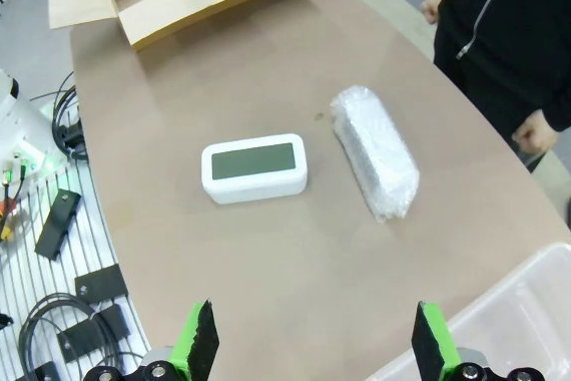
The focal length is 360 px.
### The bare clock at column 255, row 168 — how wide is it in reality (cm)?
7.3 cm

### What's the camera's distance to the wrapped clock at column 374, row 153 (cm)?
37.5 cm

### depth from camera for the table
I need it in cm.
54.4 cm

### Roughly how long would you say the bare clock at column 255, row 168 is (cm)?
12.3 cm

